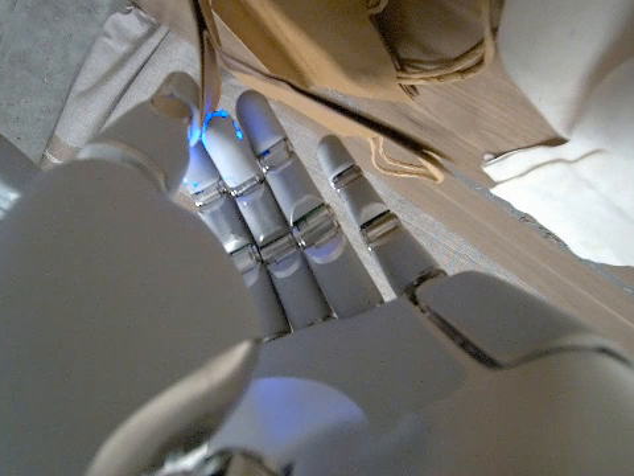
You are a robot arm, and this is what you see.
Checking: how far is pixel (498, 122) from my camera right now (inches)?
About 8.0in from the camera.
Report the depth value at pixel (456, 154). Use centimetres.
Close to 28.0cm.
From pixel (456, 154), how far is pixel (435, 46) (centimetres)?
approx 12.4cm
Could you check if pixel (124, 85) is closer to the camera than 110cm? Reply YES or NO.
YES
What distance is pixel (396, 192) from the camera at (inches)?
About 23.0in.
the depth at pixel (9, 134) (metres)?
It's roughly 0.590m from the lens.
